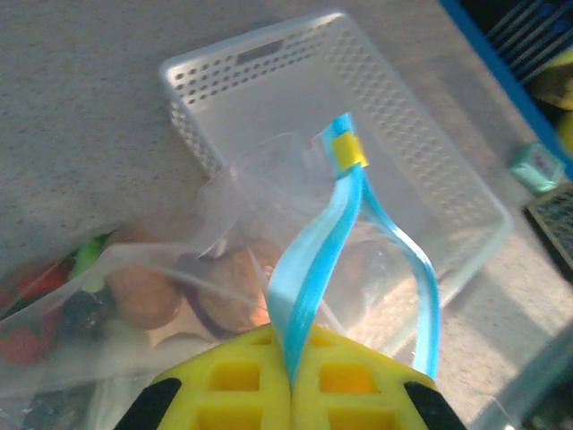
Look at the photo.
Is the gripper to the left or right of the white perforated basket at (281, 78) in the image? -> right
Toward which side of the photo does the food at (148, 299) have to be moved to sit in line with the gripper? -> right
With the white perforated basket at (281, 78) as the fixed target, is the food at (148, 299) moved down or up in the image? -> up
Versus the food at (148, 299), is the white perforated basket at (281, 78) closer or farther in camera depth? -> farther
